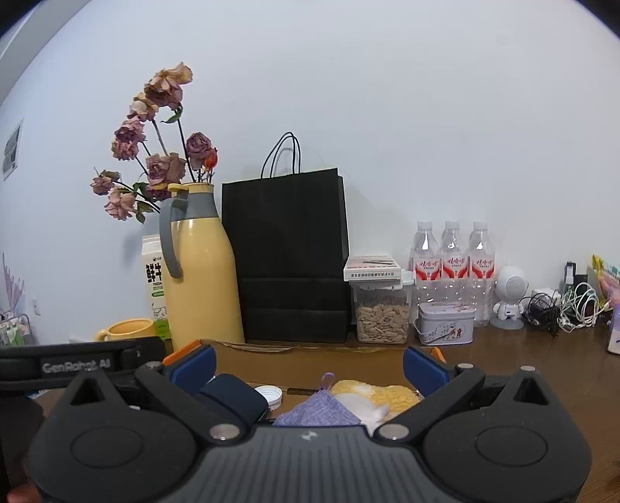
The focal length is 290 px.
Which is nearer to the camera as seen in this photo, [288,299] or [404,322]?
[404,322]

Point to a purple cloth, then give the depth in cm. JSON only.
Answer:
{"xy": [317, 410], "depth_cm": 20.8}

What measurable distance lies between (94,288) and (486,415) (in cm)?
116.7

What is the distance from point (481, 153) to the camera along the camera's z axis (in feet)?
1.723

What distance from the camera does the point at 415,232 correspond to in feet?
1.956

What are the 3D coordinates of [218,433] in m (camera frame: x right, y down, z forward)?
(-0.020, 0.034, 0.055)

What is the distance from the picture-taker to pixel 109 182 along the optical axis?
0.553 metres

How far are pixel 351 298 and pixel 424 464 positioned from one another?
1.690 feet

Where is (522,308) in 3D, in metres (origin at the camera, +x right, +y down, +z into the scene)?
(0.480, 0.068, 0.524)

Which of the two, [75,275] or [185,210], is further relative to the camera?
[75,275]

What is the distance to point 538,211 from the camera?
51.4 centimetres

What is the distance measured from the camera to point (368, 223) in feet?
2.022

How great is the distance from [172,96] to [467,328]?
0.666 m

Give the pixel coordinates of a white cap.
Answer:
[269, 395]

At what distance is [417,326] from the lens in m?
0.528

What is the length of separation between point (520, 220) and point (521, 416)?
0.669 metres

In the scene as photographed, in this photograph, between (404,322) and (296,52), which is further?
(296,52)

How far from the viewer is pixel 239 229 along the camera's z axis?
1.890 feet

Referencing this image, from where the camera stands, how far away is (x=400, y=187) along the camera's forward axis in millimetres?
586

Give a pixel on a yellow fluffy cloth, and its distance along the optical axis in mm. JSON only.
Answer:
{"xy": [382, 395], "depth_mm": 256}
